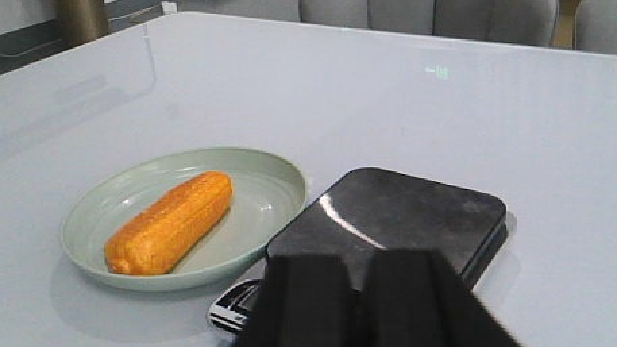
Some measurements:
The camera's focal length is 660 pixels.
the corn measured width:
43 millimeters
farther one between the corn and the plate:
the plate
